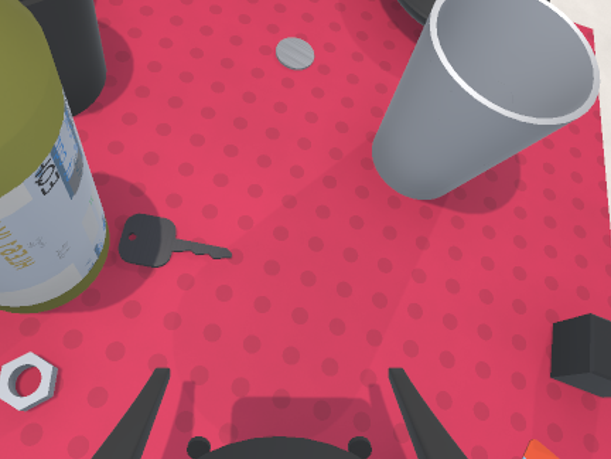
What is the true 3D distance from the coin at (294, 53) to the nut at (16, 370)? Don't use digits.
Twenty-three centimetres.
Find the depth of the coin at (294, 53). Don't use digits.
Thirty centimetres.
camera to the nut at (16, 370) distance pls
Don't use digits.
Twenty centimetres.
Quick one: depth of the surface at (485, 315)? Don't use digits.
Twenty-seven centimetres.
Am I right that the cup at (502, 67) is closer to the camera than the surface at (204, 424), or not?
Nope.
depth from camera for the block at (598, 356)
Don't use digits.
Twenty-four centimetres.
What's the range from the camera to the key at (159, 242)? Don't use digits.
Twenty-three centimetres.
